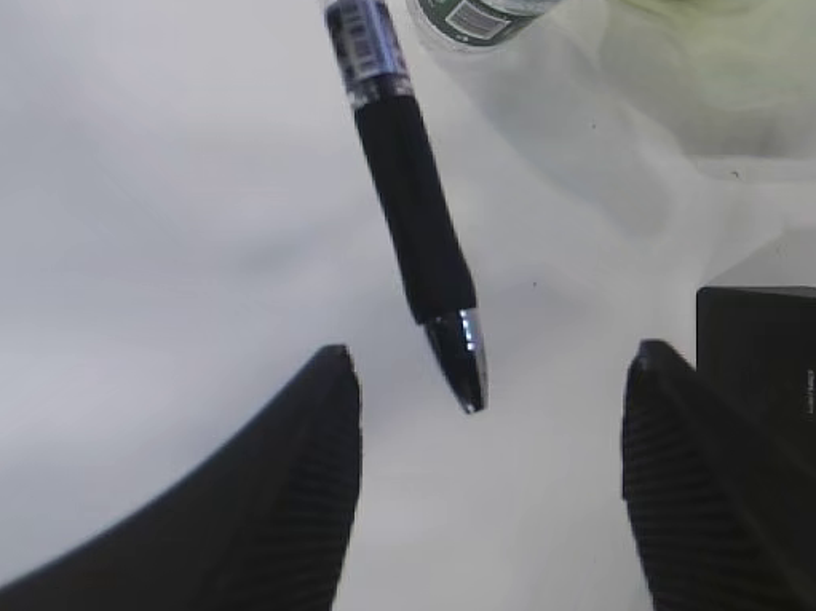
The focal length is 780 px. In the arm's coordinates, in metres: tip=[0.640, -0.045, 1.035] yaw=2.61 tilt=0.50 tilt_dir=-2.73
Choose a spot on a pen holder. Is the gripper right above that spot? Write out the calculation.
Pen holder: pixel (789, 354)
Where the gripper would land: (311, 243)
Error right in the image ≈ 0.193 m
Error up in the image ≈ -0.049 m
Image right, in the arm's axes = (cos(yaw), sin(yaw)) = (cos(2.61), sin(2.61)) = (-0.862, 0.507)
Image up, in the arm's axes = (-sin(yaw), cos(yaw)) = (-0.507, -0.862)
Move = error right × image right + error up × image up = 0.193 × (-0.862, 0.507) + (-0.049) × (-0.507, -0.862) = (-0.142, 0.140) m
Goal = tip + move = (0.640, -0.045) + (-0.142, 0.140) = (0.498, 0.095) m
Length of the move = √((-0.142)² + 0.140²) = 0.199 m
Lined up (within 0.02 m)? 0.199 ≥ 0.02, so no
